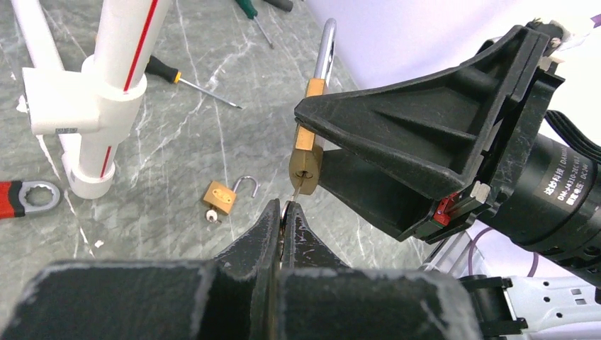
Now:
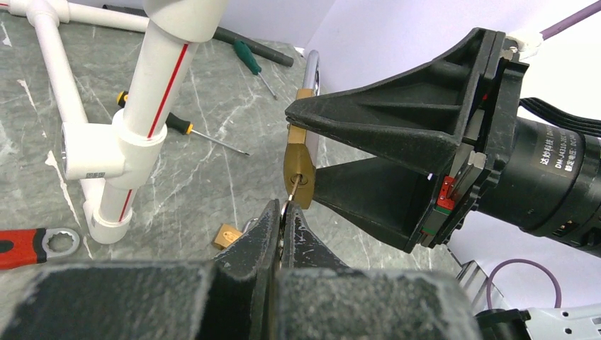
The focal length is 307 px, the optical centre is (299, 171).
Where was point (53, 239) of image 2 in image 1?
[31, 193]
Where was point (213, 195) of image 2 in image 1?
[203, 150]
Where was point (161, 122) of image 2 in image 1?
[138, 74]
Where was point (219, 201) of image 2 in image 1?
[208, 157]
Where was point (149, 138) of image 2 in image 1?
[125, 92]
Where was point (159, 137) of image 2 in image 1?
[137, 91]
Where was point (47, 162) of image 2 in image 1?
[18, 108]
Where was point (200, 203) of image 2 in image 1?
[189, 158]
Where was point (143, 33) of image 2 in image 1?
out of view
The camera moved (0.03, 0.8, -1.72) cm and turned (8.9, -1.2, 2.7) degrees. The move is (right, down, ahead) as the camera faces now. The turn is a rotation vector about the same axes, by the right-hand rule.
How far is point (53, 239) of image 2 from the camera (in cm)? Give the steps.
Match in image 1: (31, 193)
Lens distortion: small
Without the rotation = (31, 193) rotated by (-8.9, 1.2, -2.7) degrees = (38, 254)
Parallax in x = 38 - 53 = -15 px
Pixels from centre = 38 - 299 = -261 px
Depth = (focal length * move right - pixels from centre * move ahead) / parallax = (307 * 0.03 - (-261) * (-1.72)) / (-15) = (9.21 - 448.92) / (-15) = -439.71 / (-15) = 29.3 cm
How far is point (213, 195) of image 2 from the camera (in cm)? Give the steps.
Match in image 1: (203, 150)
Lens distortion: small
Without the rotation = (203, 150) rotated by (-8.9, 1.2, -2.7) degrees = (210, 202)
Parallax in y = 202 - 195 = 7 px, too small to triangulate
Estimated depth: about 42.5 cm
